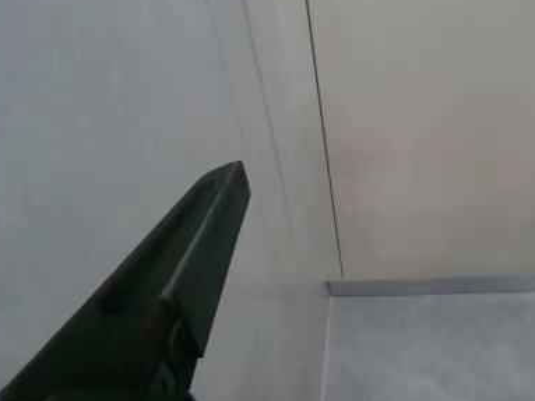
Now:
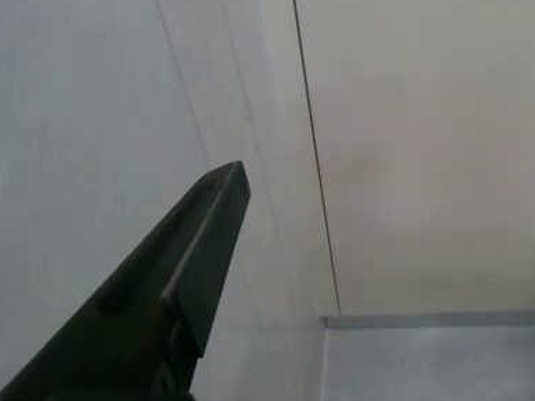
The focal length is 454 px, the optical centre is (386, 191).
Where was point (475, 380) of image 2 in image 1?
[470, 343]
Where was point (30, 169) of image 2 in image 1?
[126, 79]
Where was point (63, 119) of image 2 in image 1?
[144, 48]
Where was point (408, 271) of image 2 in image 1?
[406, 237]
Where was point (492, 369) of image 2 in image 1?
[485, 333]
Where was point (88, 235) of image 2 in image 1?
[158, 140]
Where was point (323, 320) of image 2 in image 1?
[327, 286]
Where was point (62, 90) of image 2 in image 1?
[144, 26]
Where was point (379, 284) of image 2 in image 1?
[379, 250]
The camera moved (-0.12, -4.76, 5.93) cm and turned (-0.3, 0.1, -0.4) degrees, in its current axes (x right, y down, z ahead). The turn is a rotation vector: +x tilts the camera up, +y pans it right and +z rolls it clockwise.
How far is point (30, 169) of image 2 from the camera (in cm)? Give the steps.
In image 1: (126, 79)
Lens distortion: too large to triangulate
Depth by eye ≈ 15.1 cm
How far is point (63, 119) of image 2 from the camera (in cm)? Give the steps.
In image 1: (144, 48)
Lens distortion: too large to triangulate
Depth by eye ≈ 16.7 cm
